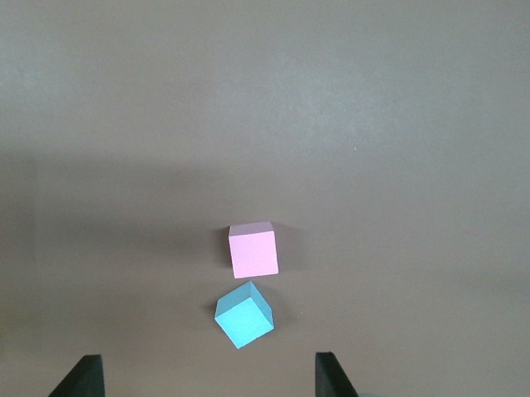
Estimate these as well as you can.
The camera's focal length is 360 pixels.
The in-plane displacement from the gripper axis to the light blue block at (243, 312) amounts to 1.1 inches right and 3.9 inches down.
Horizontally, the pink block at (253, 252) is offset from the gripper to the right.
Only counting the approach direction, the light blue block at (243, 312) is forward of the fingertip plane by 12.9 inches.
